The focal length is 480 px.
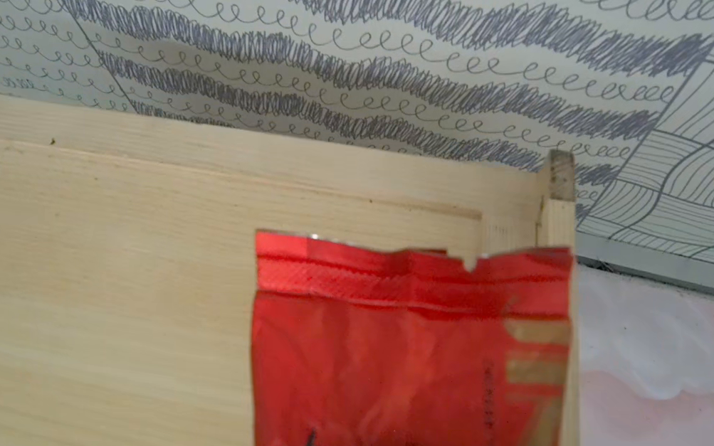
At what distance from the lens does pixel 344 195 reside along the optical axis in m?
0.174

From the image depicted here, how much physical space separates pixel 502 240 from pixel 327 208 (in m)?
0.063

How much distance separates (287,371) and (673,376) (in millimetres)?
375

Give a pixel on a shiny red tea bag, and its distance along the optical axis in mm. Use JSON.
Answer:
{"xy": [406, 383], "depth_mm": 66}

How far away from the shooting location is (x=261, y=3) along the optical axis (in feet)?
0.980

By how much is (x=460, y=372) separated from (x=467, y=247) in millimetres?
102

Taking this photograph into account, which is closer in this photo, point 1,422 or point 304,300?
point 304,300

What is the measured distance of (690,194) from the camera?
323 mm

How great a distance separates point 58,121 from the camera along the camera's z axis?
0.194 metres

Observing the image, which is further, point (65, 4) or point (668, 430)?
point (65, 4)

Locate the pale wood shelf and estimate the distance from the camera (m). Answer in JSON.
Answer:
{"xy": [15, 273], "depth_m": 0.171}

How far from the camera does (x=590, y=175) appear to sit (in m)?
0.339

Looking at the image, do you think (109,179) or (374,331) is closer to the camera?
(374,331)

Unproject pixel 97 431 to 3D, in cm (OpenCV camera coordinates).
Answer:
(-7.5, 5.7, 14.8)

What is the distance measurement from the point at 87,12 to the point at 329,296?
37.7 cm

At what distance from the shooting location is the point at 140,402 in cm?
15.0

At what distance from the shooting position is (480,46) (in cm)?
27.3

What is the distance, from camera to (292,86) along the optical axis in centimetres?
35.8

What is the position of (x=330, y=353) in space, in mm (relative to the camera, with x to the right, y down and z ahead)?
(-3, 17, 68)
